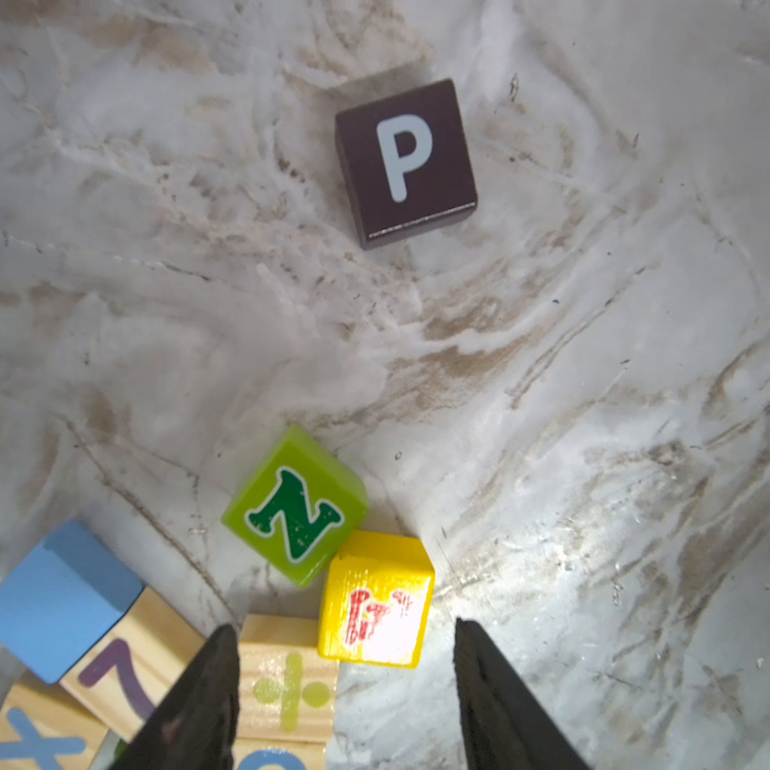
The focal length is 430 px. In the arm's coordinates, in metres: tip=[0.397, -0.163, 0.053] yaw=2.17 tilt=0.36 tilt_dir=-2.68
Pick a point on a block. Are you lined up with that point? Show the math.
Block: pixel (296, 509)
Where the gripper would land: (347, 590)
Offset right in the picture ≈ -0.013 m
Offset up in the picture ≈ 0.021 m
Picture right, in the arm's axes = (cos(yaw), sin(yaw)) = (cos(2.17), sin(2.17)) = (-0.564, 0.826)
Picture up, in the arm's axes = (-sin(yaw), cos(yaw)) = (-0.826, -0.564)
Move = offset right * picture right + offset up * picture up = -0.013 * (-0.564, 0.826) + 0.021 * (-0.826, -0.564) = (-0.010, -0.023) m
Target = tip + move = (0.397, -0.163) + (-0.010, -0.023) = (0.387, -0.186) m
Length of the move = sqrt((-0.010)^2 + (-0.023)^2) = 0.025 m
Lined up (within 0.02 m)? 0.025 >= 0.02, so no
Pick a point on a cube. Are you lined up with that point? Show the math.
Cube: pixel (403, 153)
Where the gripper would land: (347, 590)
Offset right in the picture ≈ 0.013 m
Offset up in the picture ≈ 0.105 m
Picture right, in the arm's axes = (cos(yaw), sin(yaw)) = (cos(2.17), sin(2.17)) = (-0.564, 0.826)
Picture up, in the arm's axes = (-sin(yaw), cos(yaw)) = (-0.826, -0.564)
Move = offset right * picture right + offset up * picture up = 0.013 * (-0.564, 0.826) + 0.105 * (-0.826, -0.564) = (-0.094, -0.048) m
Target = tip + move = (0.397, -0.163) + (-0.094, -0.048) = (0.303, -0.211) m
Length of the move = sqrt((-0.094)^2 + (-0.048)^2) = 0.106 m
Lined up (within 0.02 m)? 0.106 >= 0.02, so no
